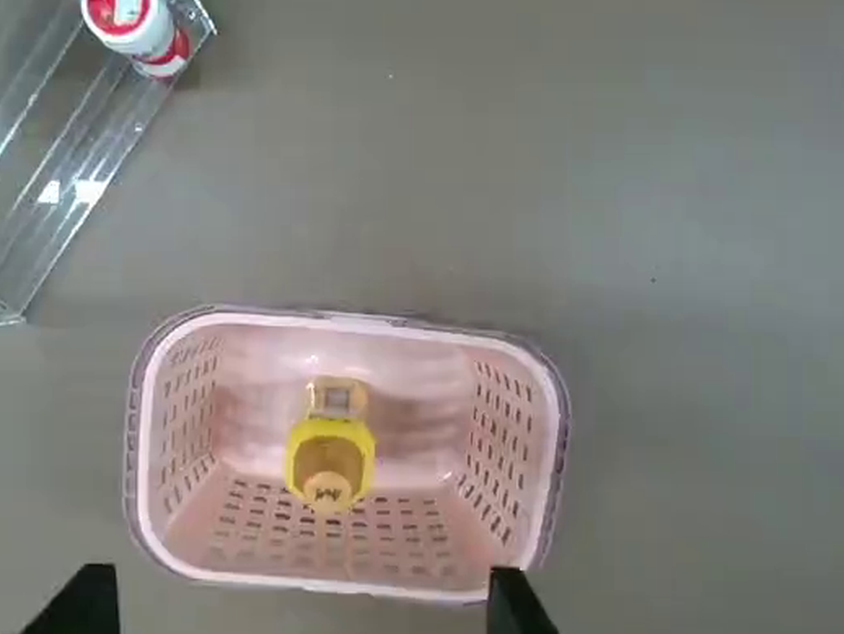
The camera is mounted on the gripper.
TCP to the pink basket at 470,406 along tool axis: 43 centimetres
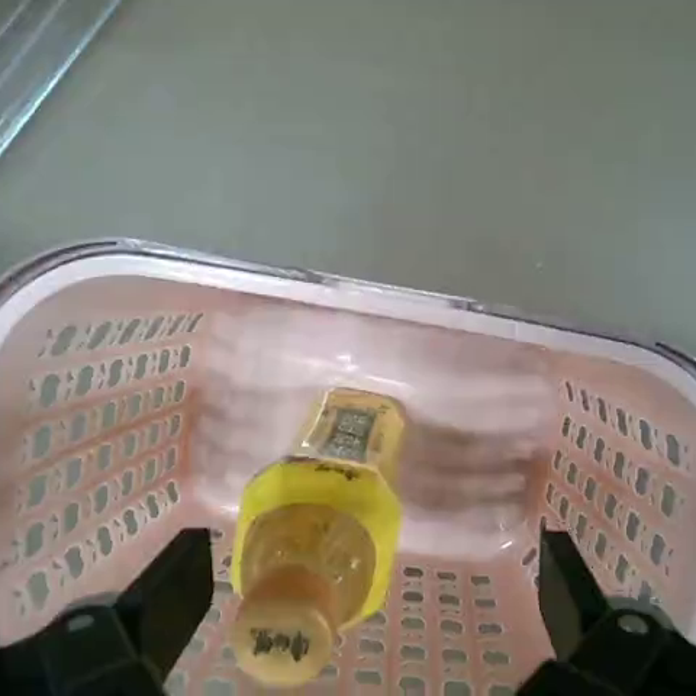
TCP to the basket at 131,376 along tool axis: 14 centimetres
